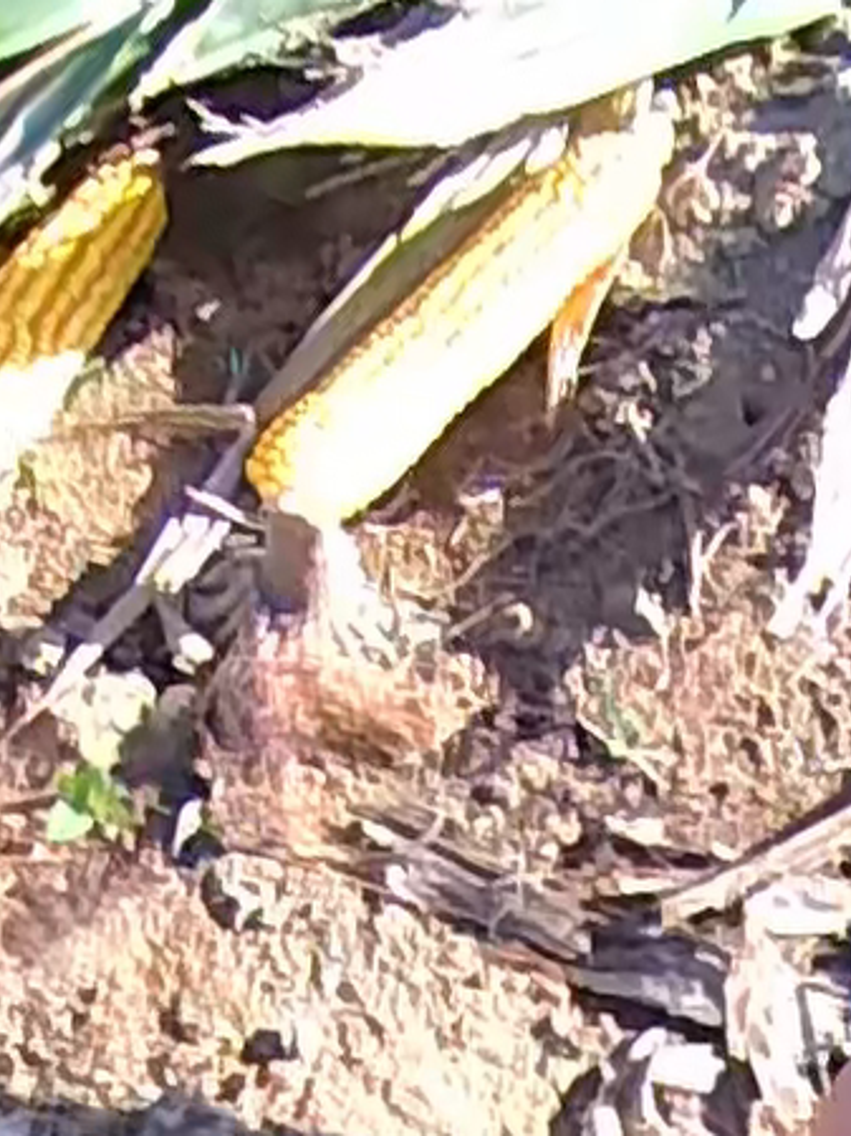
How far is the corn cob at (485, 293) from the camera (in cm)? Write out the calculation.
Opposite edges: (244, 467), (660, 194)
Actual size ≈ 21.2 cm
Size in the image = √((660 - 244)² + (467 - 194)²) = 498 px
Focal length ≈ 1710 px
Distance = focal length × actual size / size in the image = 1710 × 21.2 / 498 = 72.8 cm
